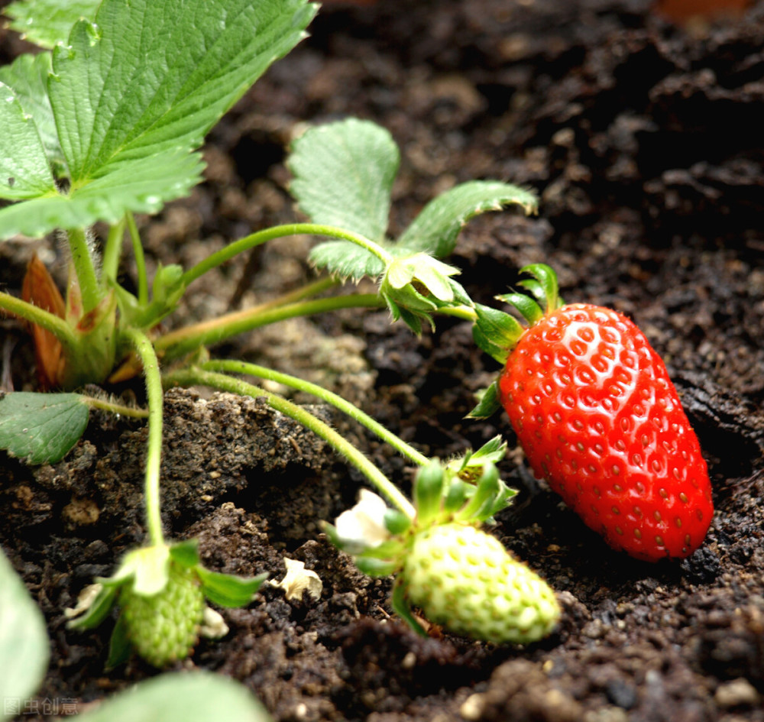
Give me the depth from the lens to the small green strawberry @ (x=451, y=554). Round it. The camera is 15 centimeters from the small green strawberry @ (x=451, y=554).
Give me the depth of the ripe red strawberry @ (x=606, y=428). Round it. The camera is 16 centimeters from the ripe red strawberry @ (x=606, y=428).
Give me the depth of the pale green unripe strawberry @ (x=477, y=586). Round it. The camera is 15 centimeters from the pale green unripe strawberry @ (x=477, y=586).
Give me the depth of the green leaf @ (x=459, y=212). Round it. The camera is 18 centimeters from the green leaf @ (x=459, y=212).
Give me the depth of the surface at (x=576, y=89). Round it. The camera is 24 centimeters from the surface at (x=576, y=89).
